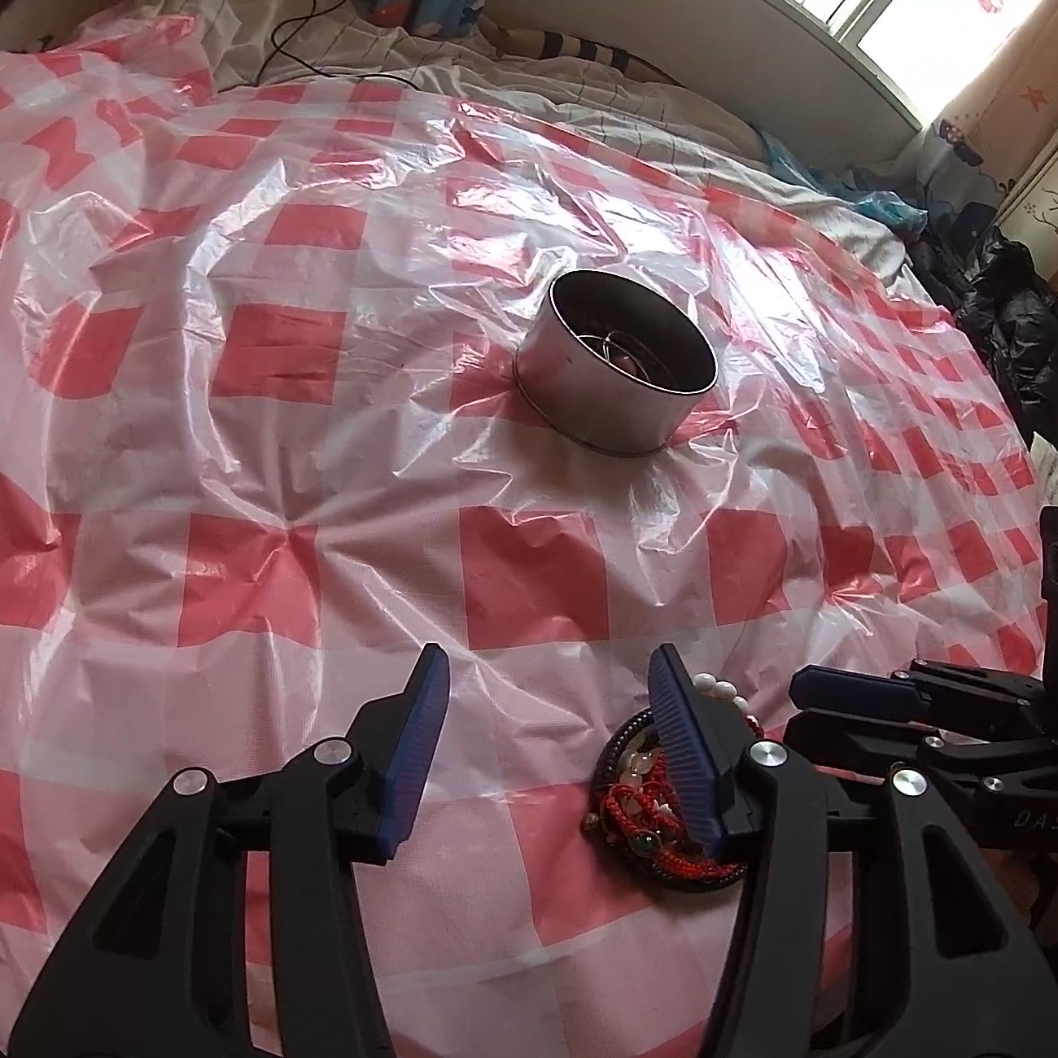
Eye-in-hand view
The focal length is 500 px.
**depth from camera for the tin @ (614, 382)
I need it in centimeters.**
21.3 cm or so.

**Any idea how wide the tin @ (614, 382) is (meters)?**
Around 0.087 m across.

